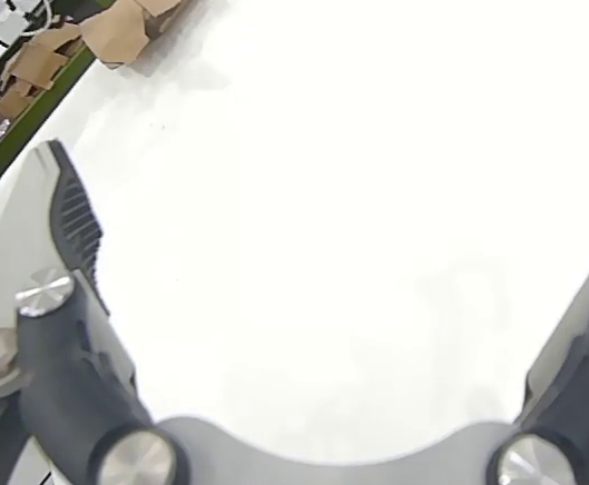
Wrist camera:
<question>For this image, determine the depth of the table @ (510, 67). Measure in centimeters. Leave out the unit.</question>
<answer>34.4</answer>
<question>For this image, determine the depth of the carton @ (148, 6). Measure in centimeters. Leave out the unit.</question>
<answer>58.2</answer>
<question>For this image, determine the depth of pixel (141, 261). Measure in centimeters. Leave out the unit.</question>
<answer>51.9</answer>
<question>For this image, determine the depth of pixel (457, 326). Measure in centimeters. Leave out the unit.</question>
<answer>32.8</answer>
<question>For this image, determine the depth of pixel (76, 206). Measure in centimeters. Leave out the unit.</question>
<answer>10.5</answer>
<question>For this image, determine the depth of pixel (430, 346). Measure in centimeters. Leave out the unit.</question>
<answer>33.5</answer>
